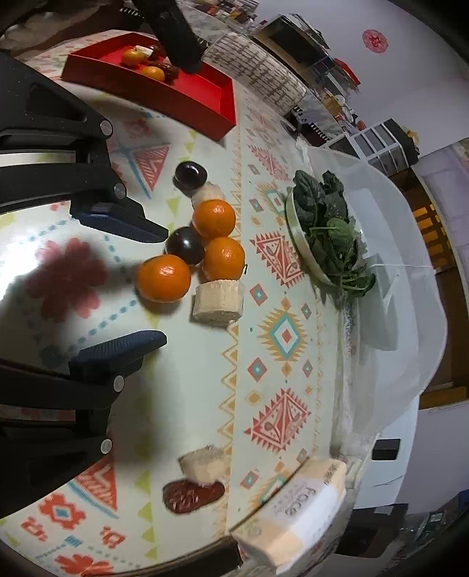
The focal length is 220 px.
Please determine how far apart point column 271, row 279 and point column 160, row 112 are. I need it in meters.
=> roughly 0.239 metres
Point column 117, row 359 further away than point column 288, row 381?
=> no
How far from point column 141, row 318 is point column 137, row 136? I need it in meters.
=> roughly 0.173 metres
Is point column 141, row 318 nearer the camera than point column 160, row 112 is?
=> yes
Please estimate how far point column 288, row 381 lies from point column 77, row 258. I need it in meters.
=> roughly 0.219 metres
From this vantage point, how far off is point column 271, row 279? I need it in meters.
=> roughly 0.233 metres
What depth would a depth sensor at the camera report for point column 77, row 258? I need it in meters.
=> roughly 0.118 metres
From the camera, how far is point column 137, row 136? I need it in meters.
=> roughly 0.170 metres
